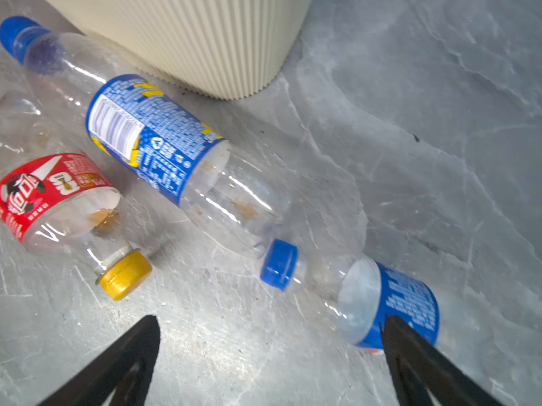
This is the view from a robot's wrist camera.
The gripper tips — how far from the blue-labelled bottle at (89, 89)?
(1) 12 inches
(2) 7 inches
(2)
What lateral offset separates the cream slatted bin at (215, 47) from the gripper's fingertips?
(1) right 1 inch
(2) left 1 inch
(2)
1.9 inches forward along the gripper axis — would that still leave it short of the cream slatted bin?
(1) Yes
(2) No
(1)
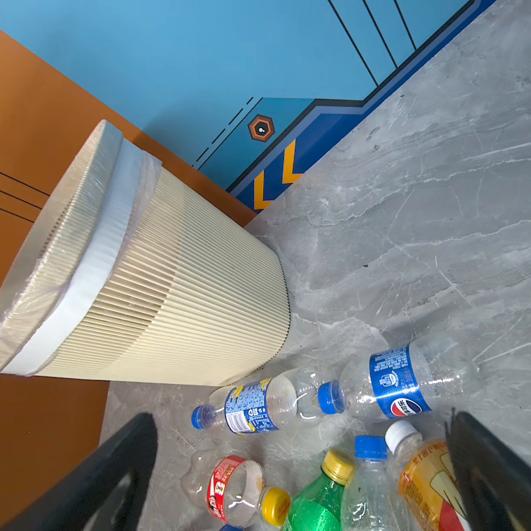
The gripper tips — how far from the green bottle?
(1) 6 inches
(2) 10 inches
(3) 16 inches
(2)
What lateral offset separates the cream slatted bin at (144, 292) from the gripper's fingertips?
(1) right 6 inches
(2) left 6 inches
(2)
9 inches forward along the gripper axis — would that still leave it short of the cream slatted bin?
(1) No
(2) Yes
(1)
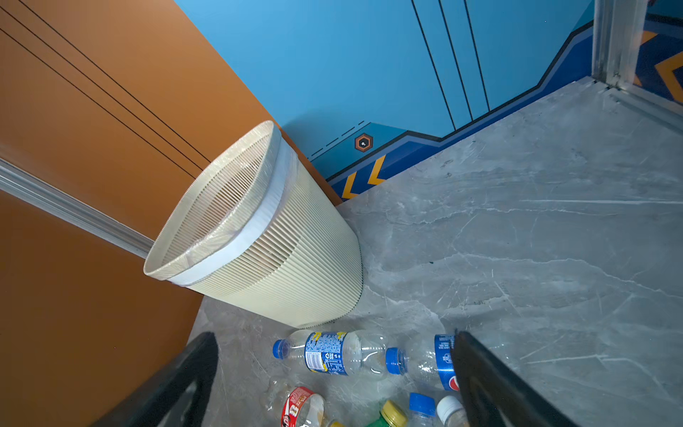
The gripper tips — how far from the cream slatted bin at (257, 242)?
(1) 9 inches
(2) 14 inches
(1)
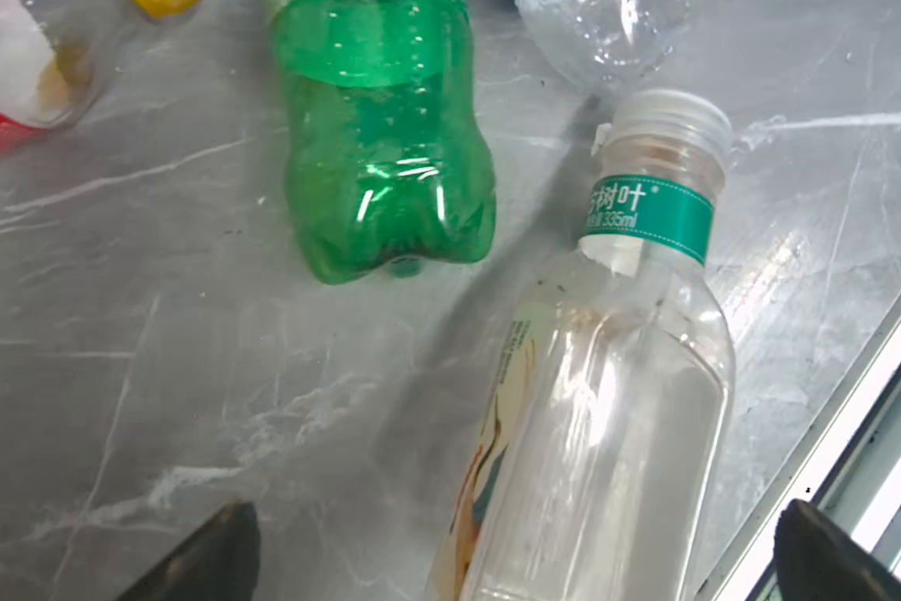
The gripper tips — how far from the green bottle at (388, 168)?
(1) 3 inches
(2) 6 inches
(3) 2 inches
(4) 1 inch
(1)
